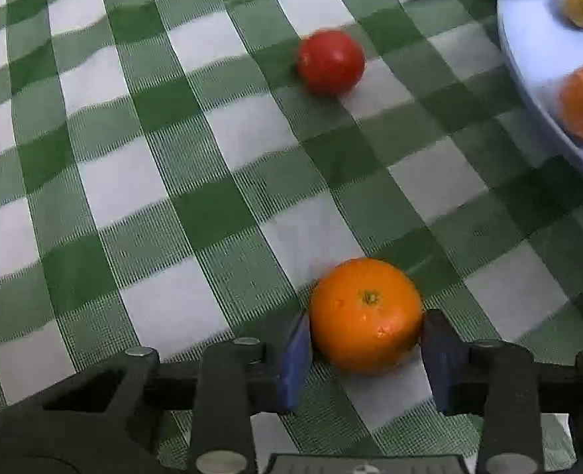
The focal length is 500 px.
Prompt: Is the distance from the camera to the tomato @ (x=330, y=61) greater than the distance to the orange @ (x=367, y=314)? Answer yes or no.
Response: yes

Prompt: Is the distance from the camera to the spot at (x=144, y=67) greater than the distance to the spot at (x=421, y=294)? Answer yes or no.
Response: yes

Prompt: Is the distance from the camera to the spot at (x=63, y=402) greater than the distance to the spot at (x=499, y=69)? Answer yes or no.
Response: no

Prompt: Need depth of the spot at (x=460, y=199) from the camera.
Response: I'd say 7.7 inches.

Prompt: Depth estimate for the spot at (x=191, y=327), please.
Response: 7.0 inches, roughly.

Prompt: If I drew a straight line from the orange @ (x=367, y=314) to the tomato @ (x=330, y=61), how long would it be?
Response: Around 4.7 inches, point to point.

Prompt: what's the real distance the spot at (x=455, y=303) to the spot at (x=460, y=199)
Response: Just about 1.8 inches.

